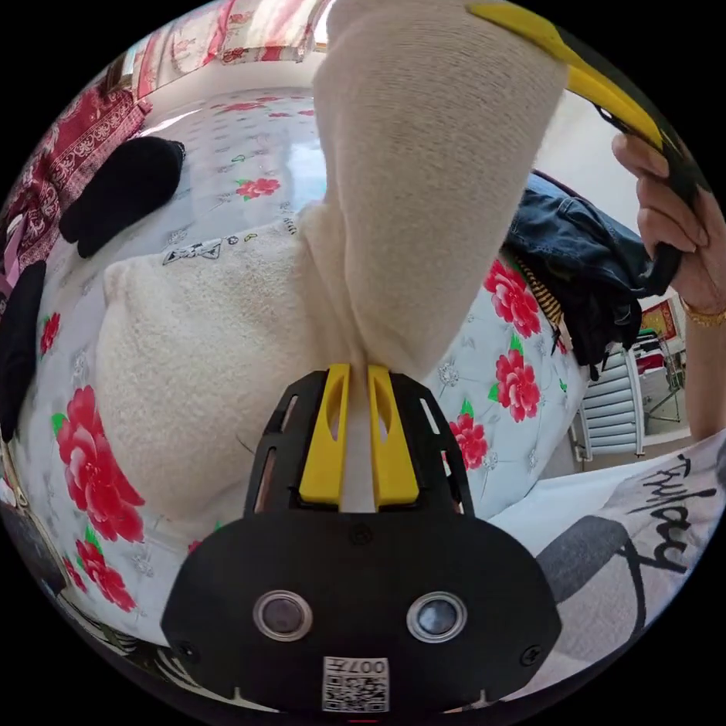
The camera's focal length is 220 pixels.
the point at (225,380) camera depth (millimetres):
189
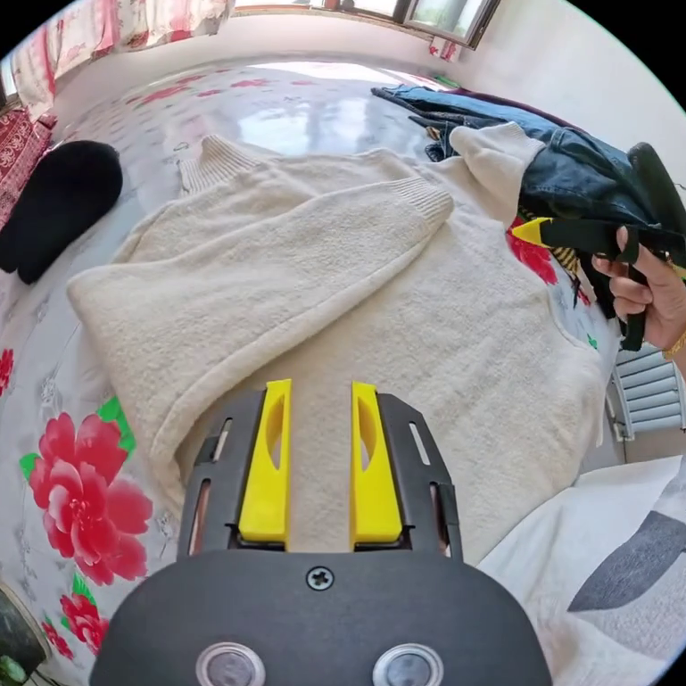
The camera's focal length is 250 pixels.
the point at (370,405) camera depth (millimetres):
104
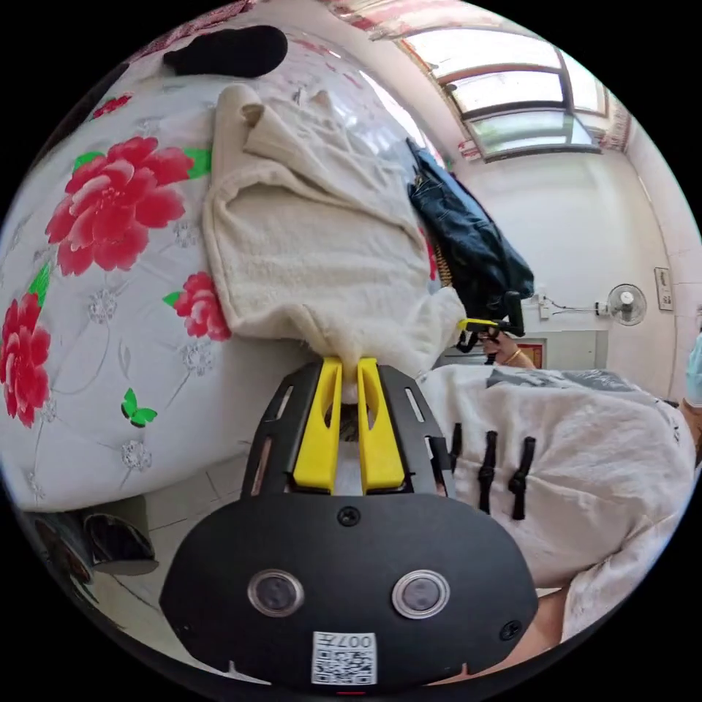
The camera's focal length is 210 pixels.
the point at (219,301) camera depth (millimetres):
187
